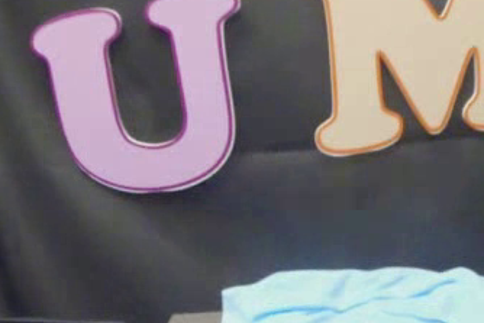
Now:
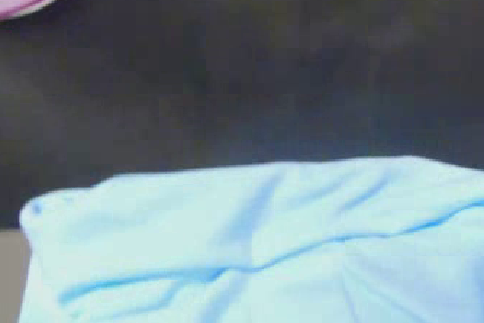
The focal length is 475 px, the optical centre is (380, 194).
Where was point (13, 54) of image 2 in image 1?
[163, 214]
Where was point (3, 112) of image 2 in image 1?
[151, 253]
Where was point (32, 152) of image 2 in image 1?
[170, 283]
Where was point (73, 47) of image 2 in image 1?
[207, 214]
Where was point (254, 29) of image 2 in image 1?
[325, 206]
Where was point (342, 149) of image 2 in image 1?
hidden
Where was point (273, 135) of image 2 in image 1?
hidden
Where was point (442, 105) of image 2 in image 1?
[455, 249]
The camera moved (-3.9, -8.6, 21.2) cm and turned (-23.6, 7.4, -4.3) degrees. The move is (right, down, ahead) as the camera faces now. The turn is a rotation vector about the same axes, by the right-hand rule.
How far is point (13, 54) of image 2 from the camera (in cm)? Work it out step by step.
Match in image 1: (163, 214)
Lens distortion: too large to triangulate
Depth ≈ 31.1 cm
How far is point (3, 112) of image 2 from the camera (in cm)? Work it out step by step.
Match in image 1: (151, 253)
Lens distortion: too large to triangulate
Depth ≈ 34.4 cm
